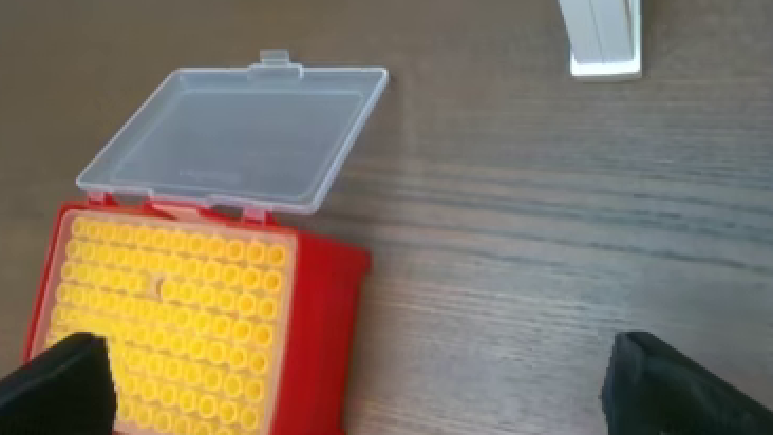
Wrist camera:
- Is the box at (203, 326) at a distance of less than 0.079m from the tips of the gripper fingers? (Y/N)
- N
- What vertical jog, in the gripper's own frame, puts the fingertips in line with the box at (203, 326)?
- down 0.108m
